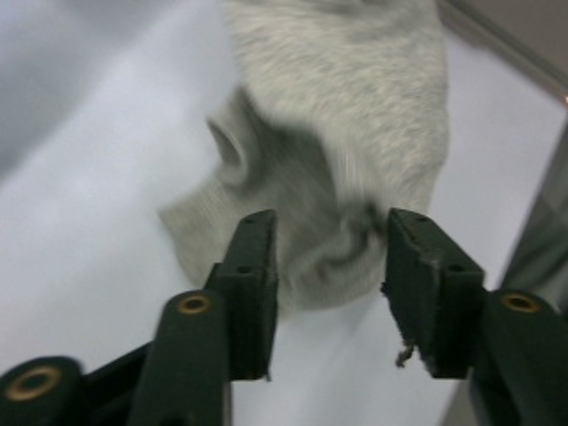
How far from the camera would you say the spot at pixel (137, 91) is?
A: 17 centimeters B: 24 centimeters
A
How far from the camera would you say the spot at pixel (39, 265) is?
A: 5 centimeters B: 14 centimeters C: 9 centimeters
B
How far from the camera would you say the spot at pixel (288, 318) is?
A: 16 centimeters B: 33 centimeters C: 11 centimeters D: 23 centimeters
A
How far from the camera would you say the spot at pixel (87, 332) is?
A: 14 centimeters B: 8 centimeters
A
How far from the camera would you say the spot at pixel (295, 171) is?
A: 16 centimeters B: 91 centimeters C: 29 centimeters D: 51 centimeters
A
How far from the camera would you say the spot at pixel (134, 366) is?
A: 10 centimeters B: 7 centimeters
B
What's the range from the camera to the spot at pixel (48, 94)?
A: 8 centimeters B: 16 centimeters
B
